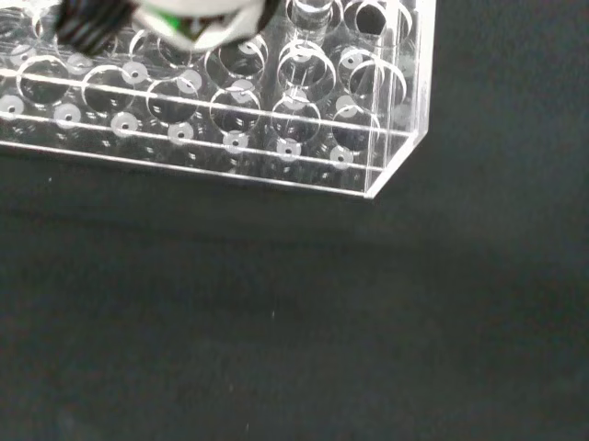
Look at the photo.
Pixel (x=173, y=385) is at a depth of 23 cm.
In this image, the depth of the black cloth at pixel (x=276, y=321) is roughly 24 cm.
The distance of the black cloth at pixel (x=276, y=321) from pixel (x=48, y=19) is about 17 cm.
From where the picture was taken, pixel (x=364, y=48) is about 26 cm away.
